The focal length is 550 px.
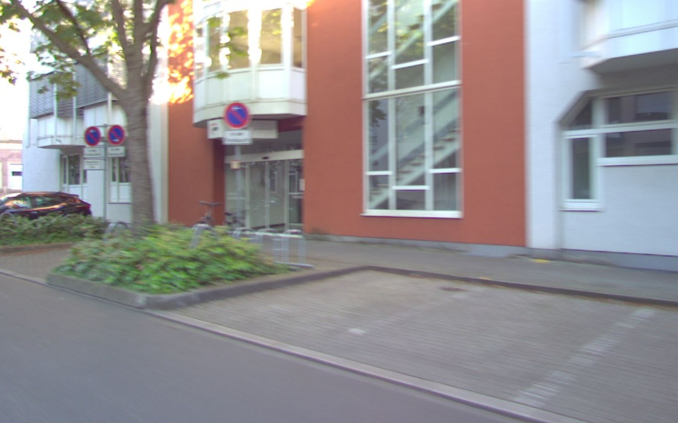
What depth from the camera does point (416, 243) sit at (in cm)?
1256

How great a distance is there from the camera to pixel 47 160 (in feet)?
85.7

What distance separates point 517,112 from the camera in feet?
35.5

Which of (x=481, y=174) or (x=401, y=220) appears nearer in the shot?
(x=481, y=174)

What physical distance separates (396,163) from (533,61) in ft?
17.7

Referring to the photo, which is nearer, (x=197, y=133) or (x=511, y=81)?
(x=511, y=81)

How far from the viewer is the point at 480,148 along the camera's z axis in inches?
449

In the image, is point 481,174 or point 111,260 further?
point 481,174

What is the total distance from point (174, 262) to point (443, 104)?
8711mm

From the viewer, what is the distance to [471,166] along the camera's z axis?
11578 millimetres

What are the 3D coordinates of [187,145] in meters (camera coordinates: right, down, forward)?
(-5.12, -2.19, 18.64)

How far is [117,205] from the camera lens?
70.6 ft

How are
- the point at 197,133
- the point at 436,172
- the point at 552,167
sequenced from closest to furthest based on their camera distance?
the point at 552,167 → the point at 436,172 → the point at 197,133

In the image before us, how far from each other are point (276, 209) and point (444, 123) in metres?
7.94

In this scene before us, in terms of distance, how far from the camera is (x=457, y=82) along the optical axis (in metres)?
11.8

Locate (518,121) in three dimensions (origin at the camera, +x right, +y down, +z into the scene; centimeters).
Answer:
(358, -175, 1085)

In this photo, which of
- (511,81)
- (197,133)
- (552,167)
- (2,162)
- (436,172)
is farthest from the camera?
(2,162)

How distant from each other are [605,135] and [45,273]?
10734mm

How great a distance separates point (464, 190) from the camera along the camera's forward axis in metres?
11.7

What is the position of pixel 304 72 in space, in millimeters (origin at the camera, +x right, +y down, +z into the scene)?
(-944, -3668, 14745)

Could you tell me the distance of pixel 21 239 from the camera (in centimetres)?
1434

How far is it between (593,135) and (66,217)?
1519cm

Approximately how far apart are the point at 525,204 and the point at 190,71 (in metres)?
12.4
